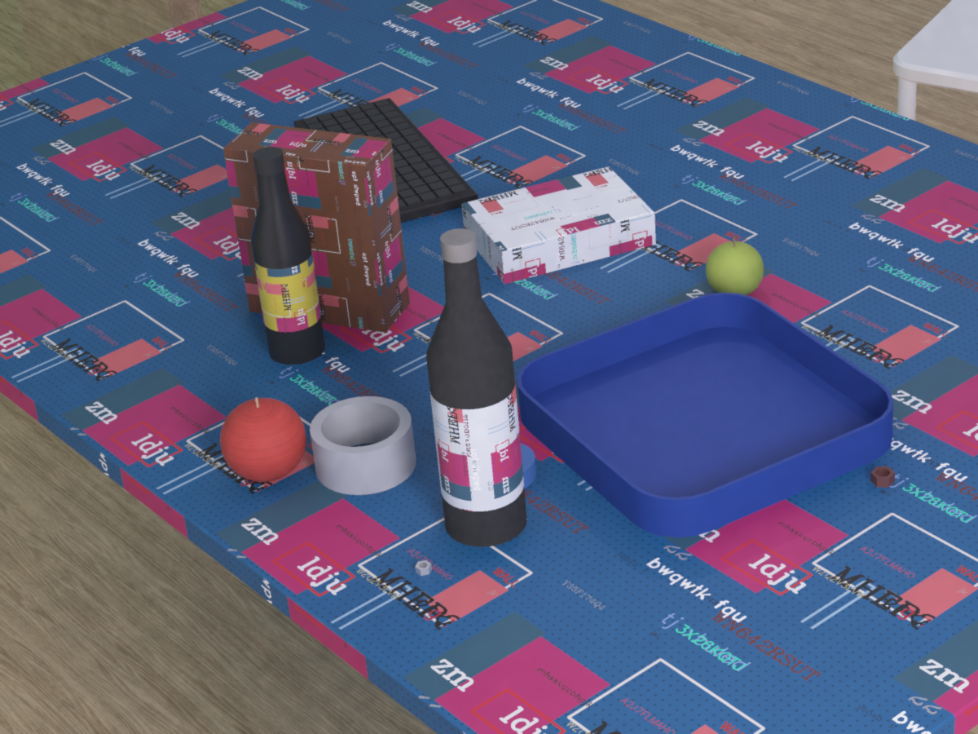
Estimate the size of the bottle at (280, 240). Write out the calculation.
Actual size ≈ 23.7 cm
Opposite edges: (267, 147), (298, 364)
Apparent size = √((298 − 267)² + (364 − 147)²) = 219 px
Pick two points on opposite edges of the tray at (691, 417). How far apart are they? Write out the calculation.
Actual size ≈ 29.8 cm
Opposite edges: (567, 465), (846, 359)
Apparent size = √((846 − 567)² + (465 − 359)²) = 298 px
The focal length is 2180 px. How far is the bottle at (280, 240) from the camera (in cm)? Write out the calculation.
Depth = focal length × actual size / apparent size = 2180 × 23.7 / 219 = 235.9 cm
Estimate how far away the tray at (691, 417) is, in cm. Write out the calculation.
Depth = focal length × actual size / apparent size = 2180 × 29.8 / 298 = 218.0 cm
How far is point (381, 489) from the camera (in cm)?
207.3
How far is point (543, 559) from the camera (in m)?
1.966
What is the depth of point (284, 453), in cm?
206.6
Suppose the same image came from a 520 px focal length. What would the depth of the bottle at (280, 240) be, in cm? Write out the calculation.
Depth = focal length × actual size / apparent size = 520 × 23.7 / 219 = 56.3 cm
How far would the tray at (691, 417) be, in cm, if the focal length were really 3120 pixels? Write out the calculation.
Depth = focal length × actual size / apparent size = 3120 × 29.8 / 298 = 312.0 cm
